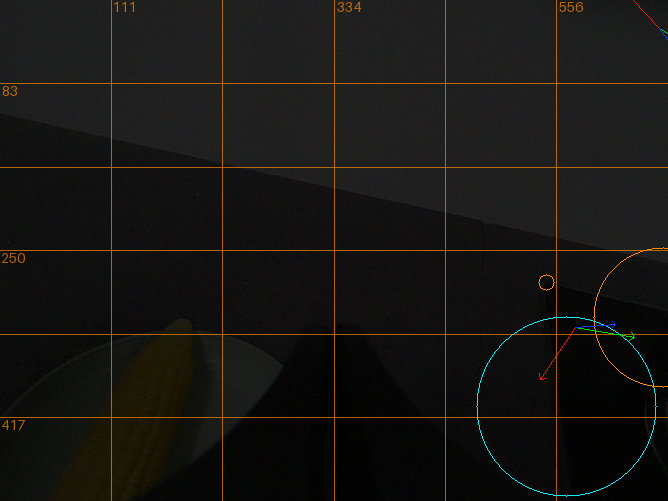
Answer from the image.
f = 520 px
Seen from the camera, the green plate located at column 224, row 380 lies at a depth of 14.2 in.
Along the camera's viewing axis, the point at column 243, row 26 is 22.6 in out.
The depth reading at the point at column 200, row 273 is 18.8 in.
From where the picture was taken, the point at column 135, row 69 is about 25.2 in away.
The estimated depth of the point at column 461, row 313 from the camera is 18.1 in.
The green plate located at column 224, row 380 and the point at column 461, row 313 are 8.5 in apart.
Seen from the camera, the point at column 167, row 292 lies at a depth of 17.8 in.
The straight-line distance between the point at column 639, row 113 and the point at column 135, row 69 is 22.2 in.
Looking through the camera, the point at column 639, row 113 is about 20.1 in away.
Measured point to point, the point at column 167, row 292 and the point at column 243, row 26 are 12.2 in apart.
